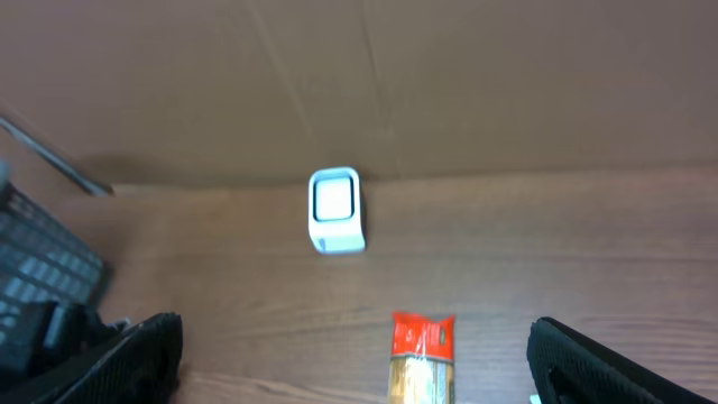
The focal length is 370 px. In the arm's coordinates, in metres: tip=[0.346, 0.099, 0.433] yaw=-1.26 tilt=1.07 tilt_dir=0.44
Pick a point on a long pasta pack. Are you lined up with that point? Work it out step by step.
Long pasta pack: at (422, 347)
Where the gripper would land if lowered straight down: below the image
Offset right in the image ≈ -0.011 m
Offset up in the image ≈ 0.095 m
Image right, in the arm's axes = (cos(yaw), sin(yaw)) = (cos(-1.26), sin(-1.26)) = (0.306, -0.952)
Image up, in the arm's axes = (-sin(yaw), cos(yaw)) = (0.952, 0.306)
Move = offset right * image right + offset up * image up = -0.011 * (0.306, -0.952) + 0.095 * (0.952, 0.306) = (0.087, 0.040) m
Target = tip + move = (0.346, 0.099) + (0.087, 0.040) = (0.433, 0.139) m
Length of the move = sqrt(0.087^2 + 0.040^2) = 0.096 m
Lined up (within 0.02 m)? 0.096 >= 0.02, so no
